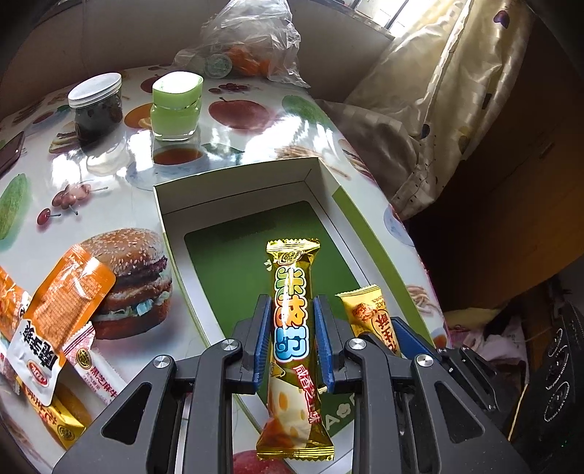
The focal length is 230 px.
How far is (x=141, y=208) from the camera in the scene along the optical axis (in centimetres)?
15.5

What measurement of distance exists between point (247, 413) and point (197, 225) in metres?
0.142

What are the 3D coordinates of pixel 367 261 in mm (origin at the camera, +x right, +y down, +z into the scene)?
(69, 15, 194)

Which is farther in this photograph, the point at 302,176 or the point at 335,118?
the point at 335,118

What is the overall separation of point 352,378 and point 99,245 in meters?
0.187

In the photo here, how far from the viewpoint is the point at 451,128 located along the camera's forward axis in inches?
15.80

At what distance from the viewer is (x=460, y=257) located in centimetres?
66.4

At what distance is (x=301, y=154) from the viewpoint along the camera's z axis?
25.2cm

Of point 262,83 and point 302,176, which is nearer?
point 302,176

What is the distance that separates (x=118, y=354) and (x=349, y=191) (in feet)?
0.875

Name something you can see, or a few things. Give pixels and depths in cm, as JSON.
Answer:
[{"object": "long gold snack stick", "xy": [292, 328], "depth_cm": 10.0}, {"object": "open box", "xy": [321, 171], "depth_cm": 20.2}, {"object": "fruit-printed counter", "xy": [256, 120], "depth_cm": 25.8}]

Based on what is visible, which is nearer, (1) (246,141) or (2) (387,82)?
(1) (246,141)

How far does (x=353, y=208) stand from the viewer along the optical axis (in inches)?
7.39

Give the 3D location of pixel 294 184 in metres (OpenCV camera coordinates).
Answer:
(0.004, -0.060, 0.215)

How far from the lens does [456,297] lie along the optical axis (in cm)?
70.4

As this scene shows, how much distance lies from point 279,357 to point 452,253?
2.807 ft

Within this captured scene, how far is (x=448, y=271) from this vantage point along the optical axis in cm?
71.7

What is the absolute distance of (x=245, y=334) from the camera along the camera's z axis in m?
0.087
